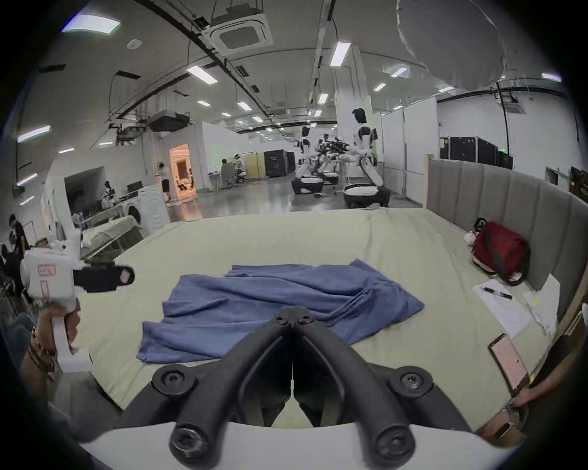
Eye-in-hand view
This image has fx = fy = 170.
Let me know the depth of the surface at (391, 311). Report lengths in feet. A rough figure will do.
1 foot.

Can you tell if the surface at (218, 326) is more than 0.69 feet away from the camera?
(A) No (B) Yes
(B) Yes

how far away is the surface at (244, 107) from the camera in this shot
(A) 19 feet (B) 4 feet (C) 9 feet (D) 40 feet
(A) 19 feet

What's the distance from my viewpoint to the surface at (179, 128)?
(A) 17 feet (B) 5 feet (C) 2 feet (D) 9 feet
(A) 17 feet

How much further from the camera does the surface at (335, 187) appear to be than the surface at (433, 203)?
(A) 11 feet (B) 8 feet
(A) 11 feet

